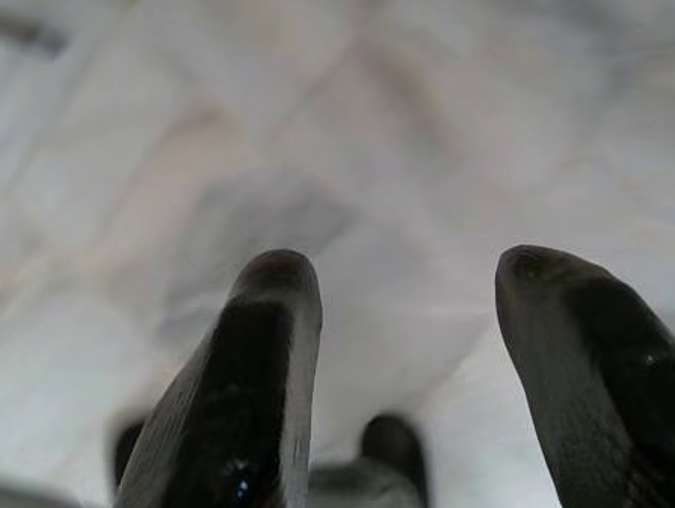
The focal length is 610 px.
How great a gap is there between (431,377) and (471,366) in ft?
0.14

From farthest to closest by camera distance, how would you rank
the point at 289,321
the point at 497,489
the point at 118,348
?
the point at 118,348
the point at 497,489
the point at 289,321

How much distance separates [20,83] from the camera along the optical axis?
0.80 metres

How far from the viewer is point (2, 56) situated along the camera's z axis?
0.81 meters

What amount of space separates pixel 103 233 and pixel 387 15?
17.67 inches

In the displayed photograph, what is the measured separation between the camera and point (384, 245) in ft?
2.11

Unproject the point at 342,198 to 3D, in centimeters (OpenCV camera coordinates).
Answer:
(0.5, -6.2, 67.5)

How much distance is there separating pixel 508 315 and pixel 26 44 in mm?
893

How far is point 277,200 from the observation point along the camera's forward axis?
698 millimetres

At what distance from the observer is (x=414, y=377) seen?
611mm

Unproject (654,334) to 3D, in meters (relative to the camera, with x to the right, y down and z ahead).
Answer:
(0.036, 0.009, 0.068)

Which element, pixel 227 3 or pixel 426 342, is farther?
pixel 227 3

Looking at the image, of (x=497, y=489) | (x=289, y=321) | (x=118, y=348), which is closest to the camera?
(x=289, y=321)

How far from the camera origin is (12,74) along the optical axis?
807 millimetres

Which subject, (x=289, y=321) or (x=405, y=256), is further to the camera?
(x=405, y=256)

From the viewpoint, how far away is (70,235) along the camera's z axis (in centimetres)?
75.4

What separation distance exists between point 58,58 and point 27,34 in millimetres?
61

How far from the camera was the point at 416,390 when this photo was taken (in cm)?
60.8

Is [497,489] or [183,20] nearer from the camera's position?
[497,489]

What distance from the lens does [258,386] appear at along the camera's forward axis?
0.202 feet

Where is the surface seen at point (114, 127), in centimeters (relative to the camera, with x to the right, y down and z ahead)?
(-28.9, -16.3, 77.5)

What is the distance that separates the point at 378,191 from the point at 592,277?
1.941ft

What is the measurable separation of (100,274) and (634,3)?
772mm
